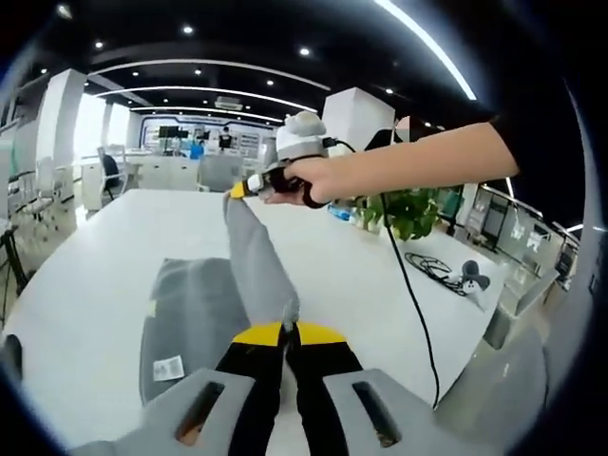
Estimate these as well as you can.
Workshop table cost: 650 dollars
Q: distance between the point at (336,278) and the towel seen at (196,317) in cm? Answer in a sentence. distance from the point at (336,278) to the towel seen at (196,317) is roughly 34.0 centimeters
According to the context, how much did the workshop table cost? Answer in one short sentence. The workshop table cost 650 dollars.
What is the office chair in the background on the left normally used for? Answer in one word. Sitting
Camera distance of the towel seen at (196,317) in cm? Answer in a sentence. From the lens, the towel seen at (196,317) is about 27.6 centimeters away.
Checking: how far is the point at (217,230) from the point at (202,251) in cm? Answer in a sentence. The direct distance between the point at (217,230) and the point at (202,251) works out to 14.4 centimeters.
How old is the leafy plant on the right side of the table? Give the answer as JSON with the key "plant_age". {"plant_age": "cannot tell from the photo"}
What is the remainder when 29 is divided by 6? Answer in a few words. The remainder is 5
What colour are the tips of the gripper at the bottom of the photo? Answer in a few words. Bright yellow
